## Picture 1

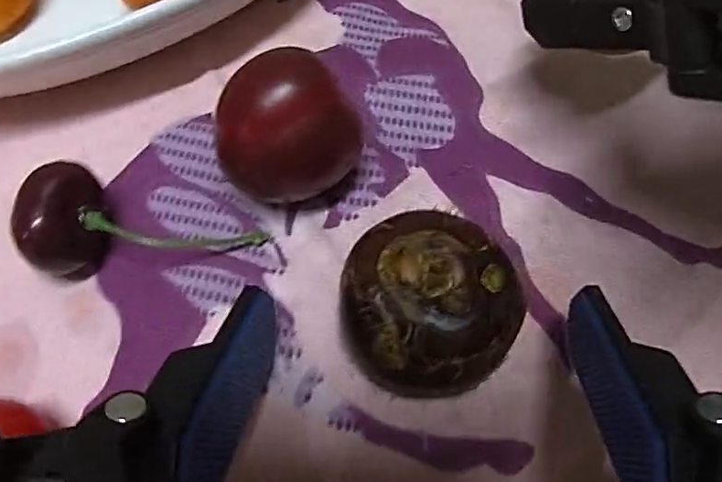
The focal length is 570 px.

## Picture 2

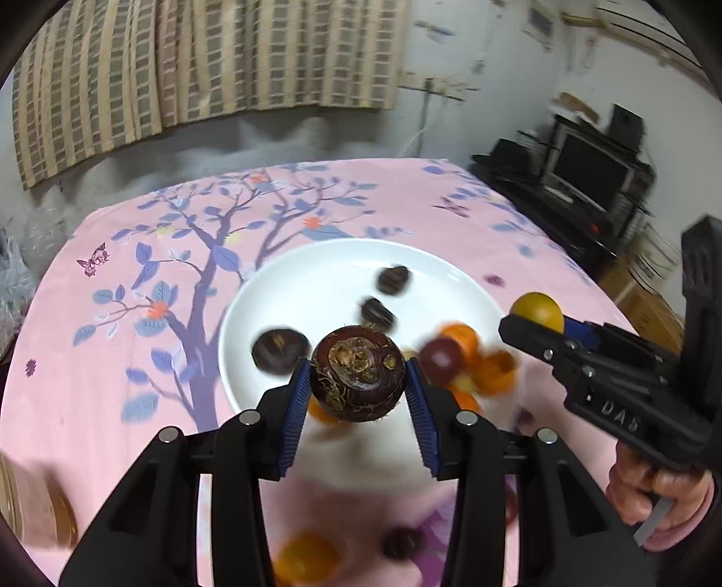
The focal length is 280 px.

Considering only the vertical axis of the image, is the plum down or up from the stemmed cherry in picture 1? up
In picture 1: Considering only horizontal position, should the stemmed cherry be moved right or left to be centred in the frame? right
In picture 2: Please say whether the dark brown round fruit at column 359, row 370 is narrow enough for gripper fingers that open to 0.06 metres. yes
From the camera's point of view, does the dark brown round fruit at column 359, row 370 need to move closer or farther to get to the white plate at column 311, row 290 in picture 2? farther
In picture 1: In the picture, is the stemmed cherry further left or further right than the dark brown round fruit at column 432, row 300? left
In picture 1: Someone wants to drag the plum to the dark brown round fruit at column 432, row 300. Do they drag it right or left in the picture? right
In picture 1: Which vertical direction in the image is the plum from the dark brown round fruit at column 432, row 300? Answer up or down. up
